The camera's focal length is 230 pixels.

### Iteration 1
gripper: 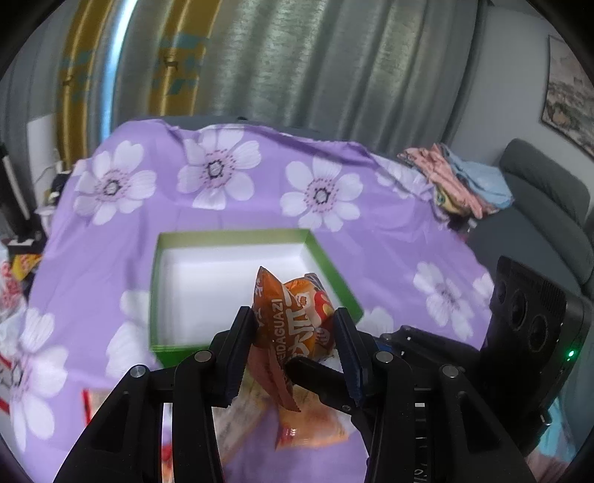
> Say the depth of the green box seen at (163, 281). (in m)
0.316 m.
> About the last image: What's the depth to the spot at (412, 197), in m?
0.641 m.

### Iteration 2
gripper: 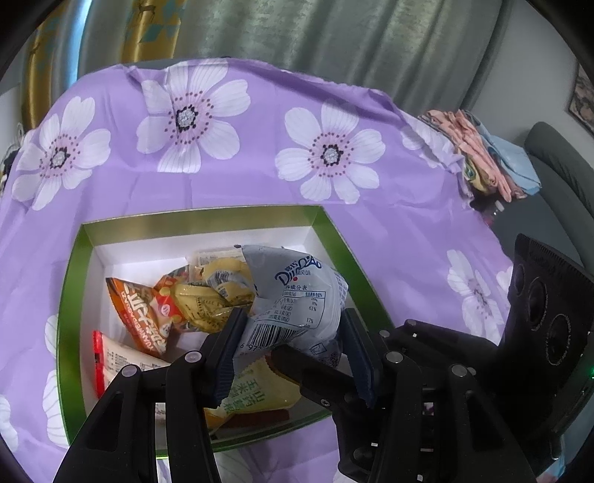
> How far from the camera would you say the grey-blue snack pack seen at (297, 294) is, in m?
0.105 m.
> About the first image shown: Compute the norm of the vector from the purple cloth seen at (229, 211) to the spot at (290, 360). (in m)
0.484 m.
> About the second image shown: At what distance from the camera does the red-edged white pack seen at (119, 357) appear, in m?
0.120 m.
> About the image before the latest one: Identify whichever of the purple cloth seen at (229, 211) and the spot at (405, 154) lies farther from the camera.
The spot at (405, 154).
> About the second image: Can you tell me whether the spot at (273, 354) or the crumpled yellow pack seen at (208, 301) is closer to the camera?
The spot at (273, 354).
